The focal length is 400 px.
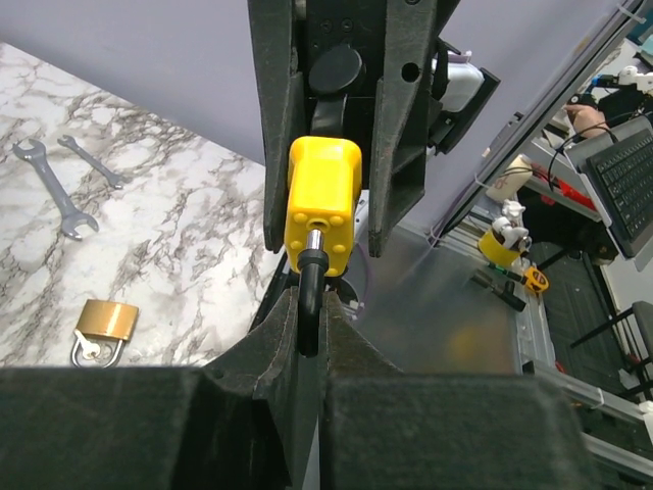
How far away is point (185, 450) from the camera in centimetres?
3.9

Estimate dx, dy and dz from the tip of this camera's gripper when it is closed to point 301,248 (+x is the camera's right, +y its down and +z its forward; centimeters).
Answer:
(-0.4, -1.9, 0.4)

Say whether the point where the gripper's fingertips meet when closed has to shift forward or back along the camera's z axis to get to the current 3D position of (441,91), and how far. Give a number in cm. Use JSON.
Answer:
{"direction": "forward", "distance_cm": 18.7}

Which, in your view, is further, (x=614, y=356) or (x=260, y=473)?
(x=614, y=356)

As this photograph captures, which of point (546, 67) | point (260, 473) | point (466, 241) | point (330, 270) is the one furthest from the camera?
point (466, 241)

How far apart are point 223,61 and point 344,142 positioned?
0.714 m

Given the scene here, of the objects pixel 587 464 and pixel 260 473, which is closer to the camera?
pixel 587 464

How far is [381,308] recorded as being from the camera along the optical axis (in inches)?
29.06

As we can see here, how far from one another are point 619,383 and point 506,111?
2050mm

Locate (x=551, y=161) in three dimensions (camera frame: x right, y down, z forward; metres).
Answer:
(0.378, -0.150, 0.675)

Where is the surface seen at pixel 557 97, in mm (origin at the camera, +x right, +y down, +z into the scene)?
(372, -248, 644)

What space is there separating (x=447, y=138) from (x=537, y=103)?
9.41 inches

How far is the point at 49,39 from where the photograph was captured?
0.802 metres

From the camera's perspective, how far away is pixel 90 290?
560mm

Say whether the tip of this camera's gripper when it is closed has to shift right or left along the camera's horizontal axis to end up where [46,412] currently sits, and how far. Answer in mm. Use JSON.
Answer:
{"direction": "left", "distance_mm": 16}

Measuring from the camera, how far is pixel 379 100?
0.170m

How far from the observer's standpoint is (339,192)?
144 mm

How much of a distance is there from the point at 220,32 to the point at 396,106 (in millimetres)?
684

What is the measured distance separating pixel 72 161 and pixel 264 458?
77.1 cm

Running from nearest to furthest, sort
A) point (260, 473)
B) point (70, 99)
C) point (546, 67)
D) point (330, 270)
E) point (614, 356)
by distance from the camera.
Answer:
point (260, 473), point (330, 270), point (546, 67), point (70, 99), point (614, 356)

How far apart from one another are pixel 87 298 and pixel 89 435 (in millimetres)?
613

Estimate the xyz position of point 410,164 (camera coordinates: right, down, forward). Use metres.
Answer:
(0.042, -0.044, 0.205)

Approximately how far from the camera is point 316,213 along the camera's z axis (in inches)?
5.57

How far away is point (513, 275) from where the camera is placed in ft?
3.054

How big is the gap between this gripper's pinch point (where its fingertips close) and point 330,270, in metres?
0.019

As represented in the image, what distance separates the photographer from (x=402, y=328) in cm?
72.9

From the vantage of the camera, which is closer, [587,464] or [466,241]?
[587,464]
